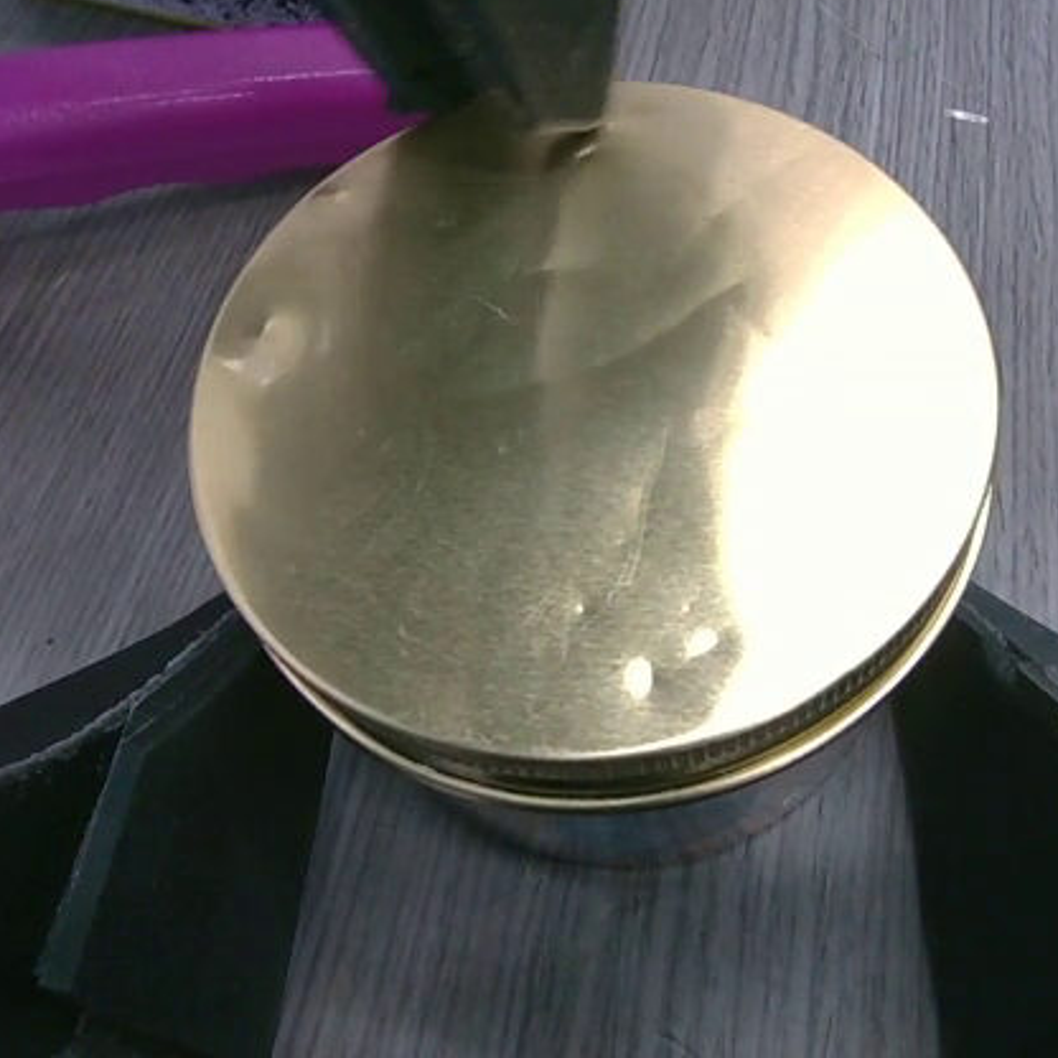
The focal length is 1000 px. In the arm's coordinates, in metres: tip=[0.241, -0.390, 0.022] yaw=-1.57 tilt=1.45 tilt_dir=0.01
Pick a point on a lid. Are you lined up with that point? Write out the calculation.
Lid: pixel (593, 446)
Where the gripper would land, going straight down: (620, 575)
Gap right in the picture ≈ 0.006 m, after correcting for the viewing angle (in raw pixels, the point is left of the landing spot)
Gap up in the picture ≈ -0.016 m, after correcting for the viewing angle (in raw pixels, the point is above the landing spot)
Picture right, in the arm's axes = (cos(yaw), sin(yaw)) = (cos(-1.57), sin(-1.57)) = (0.001, -1.000)
Picture up, in the arm's axes = (-sin(yaw), cos(yaw)) = (1.000, 0.001)
Move = gap right × picture right + gap up × picture up = 0.006 × (0.001, -1.000) + (-0.016) × (1.000, 0.001) = (-0.016, -0.006) m
New position = tip + move = (0.241, -0.390) + (-0.016, -0.006) = (0.225, -0.396) m
Length of the move = √((-0.016)² + (-0.006)²) = 0.017 m
Lined up (within 0.02 m)? 0.017 < 0.02, so yes
